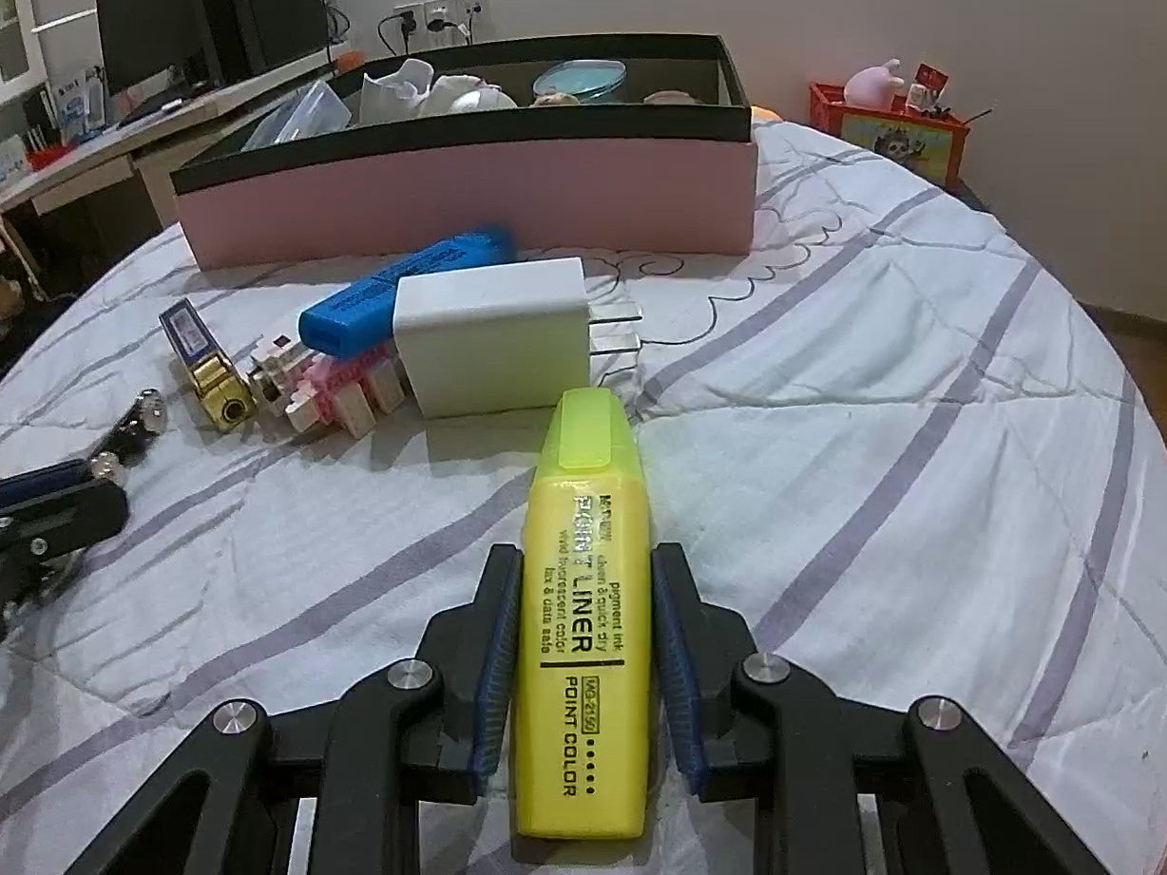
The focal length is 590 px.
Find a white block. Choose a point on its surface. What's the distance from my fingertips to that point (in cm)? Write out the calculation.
Where the fingertips would meet: pixel (585, 579), depth ≈ 12.9 cm
White block: pixel (495, 338), depth ≈ 14.2 cm
Ahead = object depth - fingertip depth = 14.2 - 12.9 = 1.3 cm
Right of the fingertips ≈ -2.2 cm
Down from the fingertips ≈ -5.6 cm
Distance = sqrt(ahead^2 + right^2 + down^2) = sqrt(1.3^2 + (-2.2)^2 + (-5.6)^2) = 6.2 cm
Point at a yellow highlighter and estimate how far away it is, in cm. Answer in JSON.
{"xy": [584, 608], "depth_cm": 9.9}
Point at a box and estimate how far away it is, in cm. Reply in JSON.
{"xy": [621, 176], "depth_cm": 19.9}
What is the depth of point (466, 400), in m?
0.156
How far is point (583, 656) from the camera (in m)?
0.093
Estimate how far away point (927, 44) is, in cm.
94.5
